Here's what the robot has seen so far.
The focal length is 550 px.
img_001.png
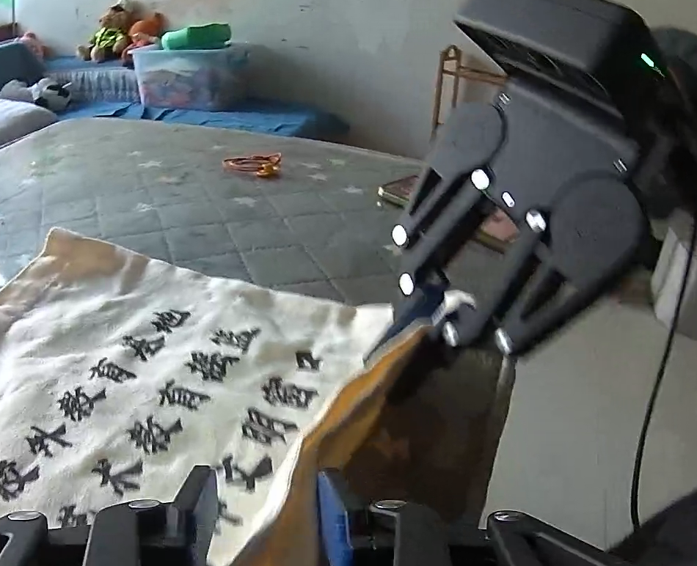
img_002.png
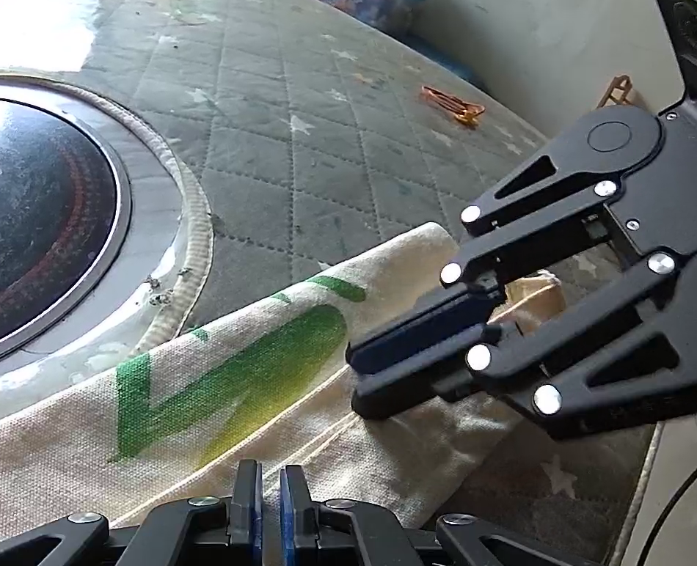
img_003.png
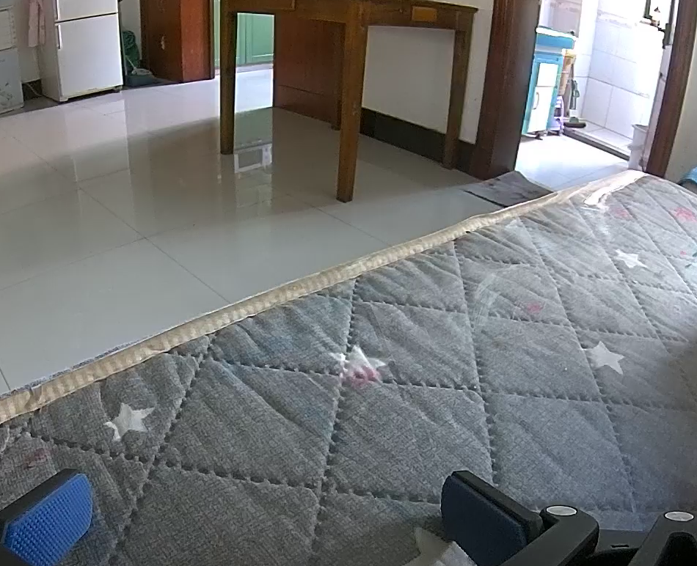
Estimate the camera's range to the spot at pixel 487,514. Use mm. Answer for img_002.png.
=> 199 millimeters
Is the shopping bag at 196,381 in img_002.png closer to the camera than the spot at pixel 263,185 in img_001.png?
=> yes
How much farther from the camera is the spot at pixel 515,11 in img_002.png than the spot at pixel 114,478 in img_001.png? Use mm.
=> 1628 millimeters
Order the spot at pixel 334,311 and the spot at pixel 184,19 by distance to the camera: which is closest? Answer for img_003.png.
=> the spot at pixel 334,311
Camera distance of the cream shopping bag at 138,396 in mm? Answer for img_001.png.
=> 270 millimeters
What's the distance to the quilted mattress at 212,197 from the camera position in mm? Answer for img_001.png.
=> 496 millimeters
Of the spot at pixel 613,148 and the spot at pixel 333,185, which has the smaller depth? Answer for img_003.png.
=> the spot at pixel 333,185
